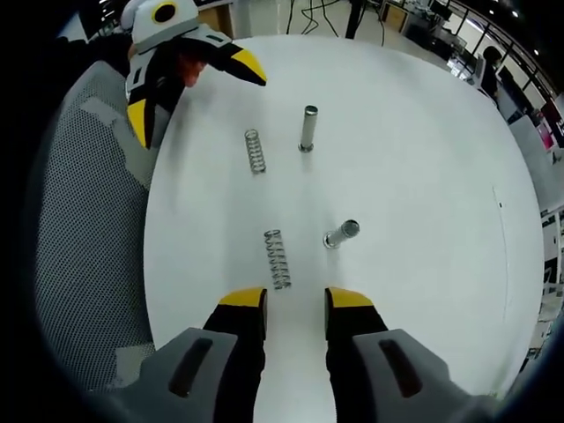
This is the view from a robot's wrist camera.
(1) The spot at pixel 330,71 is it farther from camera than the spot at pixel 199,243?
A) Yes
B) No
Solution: A
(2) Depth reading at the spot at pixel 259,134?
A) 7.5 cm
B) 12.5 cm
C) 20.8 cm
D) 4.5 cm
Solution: C
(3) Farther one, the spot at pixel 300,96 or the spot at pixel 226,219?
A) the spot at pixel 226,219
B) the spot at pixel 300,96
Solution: B
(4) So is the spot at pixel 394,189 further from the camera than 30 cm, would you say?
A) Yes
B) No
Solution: B
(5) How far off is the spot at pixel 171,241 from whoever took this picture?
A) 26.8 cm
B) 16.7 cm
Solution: B
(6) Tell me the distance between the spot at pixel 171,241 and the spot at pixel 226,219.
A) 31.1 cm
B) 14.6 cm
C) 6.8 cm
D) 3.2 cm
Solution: C
